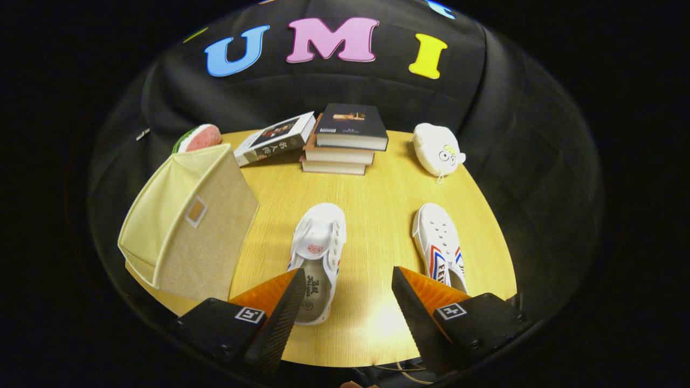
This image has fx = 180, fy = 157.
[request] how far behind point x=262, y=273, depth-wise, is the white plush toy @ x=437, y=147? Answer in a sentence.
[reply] The range offset of the white plush toy @ x=437, y=147 beyond point x=262, y=273 is 6.0 inches.
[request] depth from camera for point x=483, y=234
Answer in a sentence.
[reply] Point x=483, y=234 appears at a camera distance of 12.8 inches.
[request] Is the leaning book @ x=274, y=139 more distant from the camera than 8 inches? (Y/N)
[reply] Y
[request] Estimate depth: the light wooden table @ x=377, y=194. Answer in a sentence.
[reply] The light wooden table @ x=377, y=194 is at a depth of 16.2 inches.
